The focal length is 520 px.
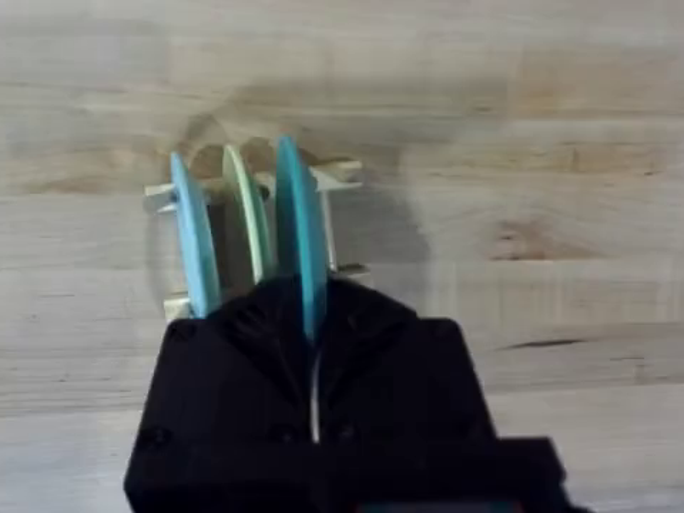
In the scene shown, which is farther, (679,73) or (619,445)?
(619,445)

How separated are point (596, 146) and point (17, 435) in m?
0.409

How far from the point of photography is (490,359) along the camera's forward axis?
1.175 ft

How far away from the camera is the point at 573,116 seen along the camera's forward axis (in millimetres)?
341

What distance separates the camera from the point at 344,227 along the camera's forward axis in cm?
32.7

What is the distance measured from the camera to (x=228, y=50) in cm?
29.9

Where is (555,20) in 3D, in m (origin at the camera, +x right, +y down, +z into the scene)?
(0.132, -0.147, 0.330)

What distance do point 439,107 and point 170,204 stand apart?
0.173m

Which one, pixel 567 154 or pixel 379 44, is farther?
pixel 567 154

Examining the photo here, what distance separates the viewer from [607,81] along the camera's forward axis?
342 mm

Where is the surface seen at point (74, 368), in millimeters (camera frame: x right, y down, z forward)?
(-164, 69, 311)

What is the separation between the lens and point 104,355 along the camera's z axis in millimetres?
313

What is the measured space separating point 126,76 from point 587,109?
0.936 feet

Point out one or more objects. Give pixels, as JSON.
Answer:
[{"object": "turquoise plate", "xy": [301, 227]}, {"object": "cream plate", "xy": [250, 214]}, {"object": "paler light-blue plate", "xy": [193, 234]}]

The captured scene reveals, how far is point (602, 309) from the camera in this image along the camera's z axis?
36.6cm

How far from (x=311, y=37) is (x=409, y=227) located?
0.130m

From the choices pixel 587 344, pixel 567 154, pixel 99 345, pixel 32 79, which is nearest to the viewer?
pixel 32 79

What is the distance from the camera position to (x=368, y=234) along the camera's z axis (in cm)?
33.0
